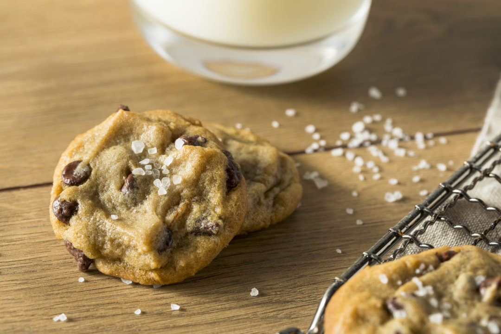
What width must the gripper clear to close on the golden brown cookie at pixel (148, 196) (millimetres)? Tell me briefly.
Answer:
Probably around 67 mm.
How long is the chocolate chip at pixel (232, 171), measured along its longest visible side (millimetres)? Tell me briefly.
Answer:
Roughly 13 mm.
